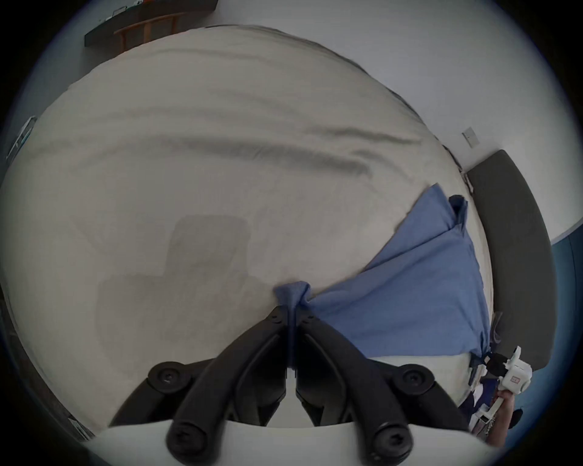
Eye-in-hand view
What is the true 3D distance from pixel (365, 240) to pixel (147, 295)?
18.1 centimeters

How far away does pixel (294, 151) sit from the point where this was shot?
15.5 centimeters

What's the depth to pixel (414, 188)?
24.6 centimeters

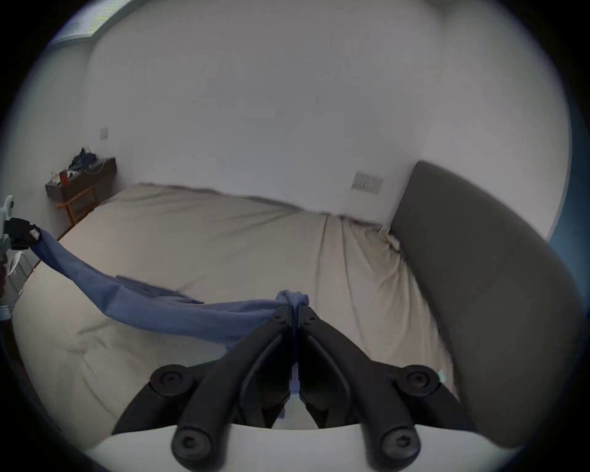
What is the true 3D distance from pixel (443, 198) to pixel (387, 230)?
44.5 centimeters

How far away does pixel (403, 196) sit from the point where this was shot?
91.4 centimeters

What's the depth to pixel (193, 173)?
96.9 centimeters

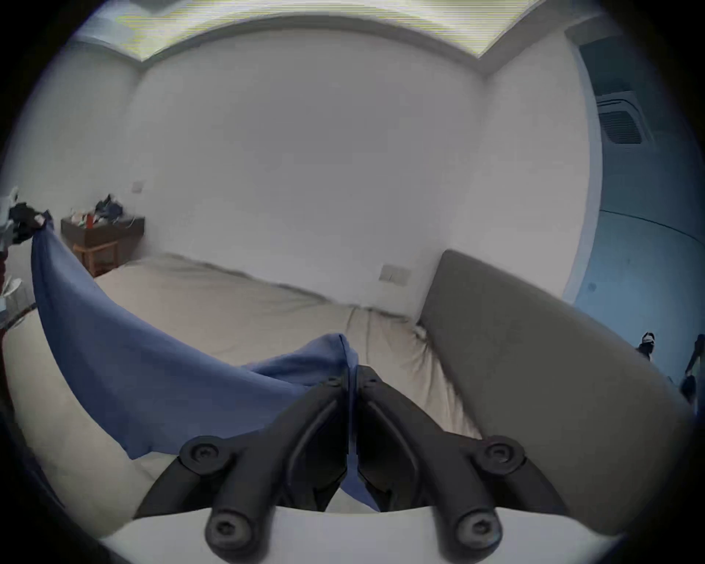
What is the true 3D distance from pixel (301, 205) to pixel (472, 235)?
101.2 centimeters

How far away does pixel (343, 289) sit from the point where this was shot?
129.6 centimeters

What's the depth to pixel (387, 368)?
79.6 centimeters

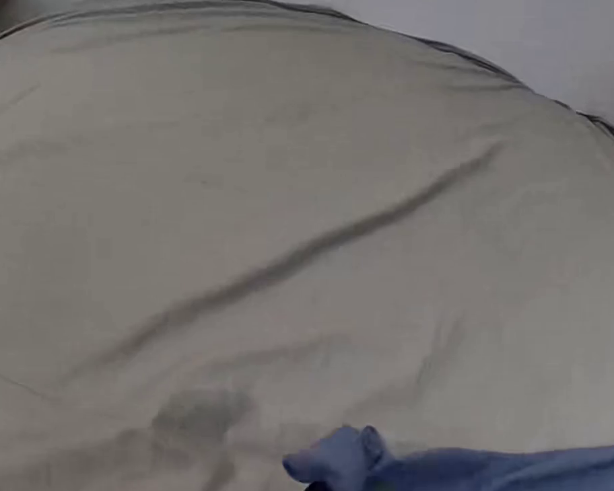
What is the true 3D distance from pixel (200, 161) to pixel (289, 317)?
19.0 centimeters

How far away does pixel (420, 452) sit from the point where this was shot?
19.1 centimeters

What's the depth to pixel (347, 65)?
63.7 centimeters

